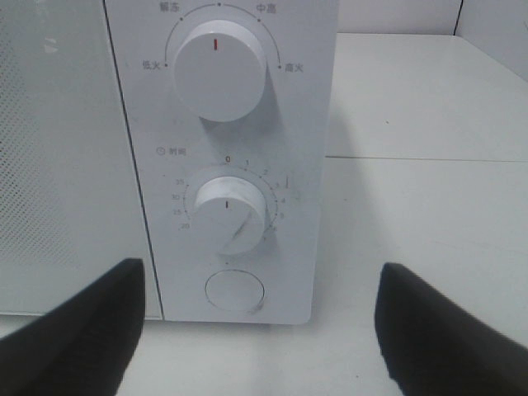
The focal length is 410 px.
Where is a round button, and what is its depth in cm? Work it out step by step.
Location: (236, 291)
Edges: (205, 291), (263, 291)
Size in the image = 263 - 205 = 58 px
Physical size ≈ 3.5 cm
Depth = focal length · physical size / size in the image = 410 · 3.5 / 58 = 24.7 cm
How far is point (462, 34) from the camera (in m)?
0.882
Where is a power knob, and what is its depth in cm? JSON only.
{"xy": [218, 70], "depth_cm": 16.0}
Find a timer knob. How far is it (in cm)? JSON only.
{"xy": [229, 213], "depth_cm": 19.6}
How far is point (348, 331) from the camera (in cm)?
27.7
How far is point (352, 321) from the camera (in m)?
0.283
